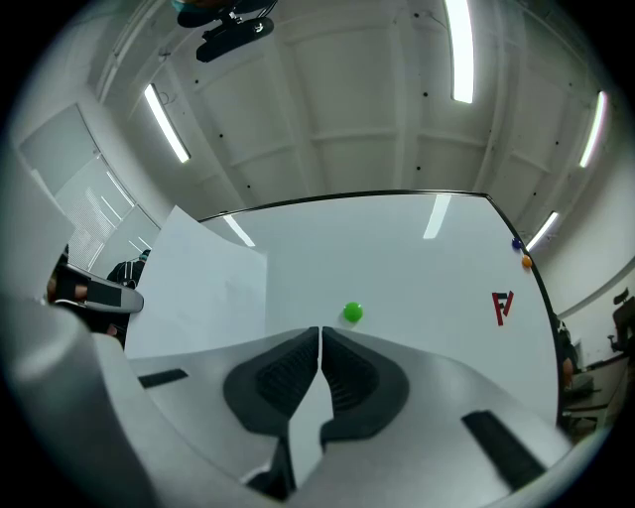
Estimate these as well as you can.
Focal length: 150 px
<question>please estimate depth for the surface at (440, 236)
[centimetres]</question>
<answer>The surface at (440, 236) is at a depth of 26.3 centimetres.</answer>
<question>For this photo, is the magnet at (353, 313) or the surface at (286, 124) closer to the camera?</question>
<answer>The magnet at (353, 313) and the surface at (286, 124) differ in depth, and the closer of them is the magnet at (353, 313).</answer>
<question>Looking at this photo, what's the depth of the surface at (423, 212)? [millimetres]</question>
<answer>The distance from the camera to the surface at (423, 212) is 313 millimetres.</answer>
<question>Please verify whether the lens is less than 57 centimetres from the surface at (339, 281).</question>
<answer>Yes.</answer>
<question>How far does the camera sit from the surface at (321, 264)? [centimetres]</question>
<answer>The estimated depth of the surface at (321, 264) from the camera is 29.3 centimetres.</answer>
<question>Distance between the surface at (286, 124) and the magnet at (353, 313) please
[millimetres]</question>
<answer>The real-world distance between the surface at (286, 124) and the magnet at (353, 313) is approximately 2695 millimetres.</answer>
